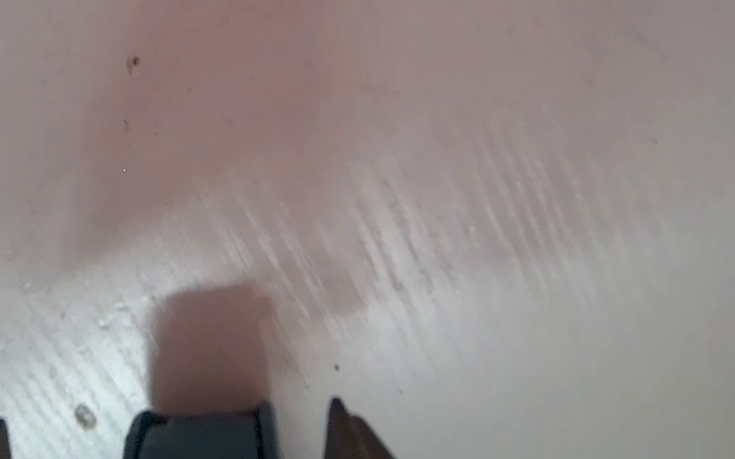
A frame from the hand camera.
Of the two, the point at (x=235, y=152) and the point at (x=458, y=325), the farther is the point at (x=458, y=325).
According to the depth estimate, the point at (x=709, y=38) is 114mm from the camera.
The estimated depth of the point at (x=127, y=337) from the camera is 115mm.
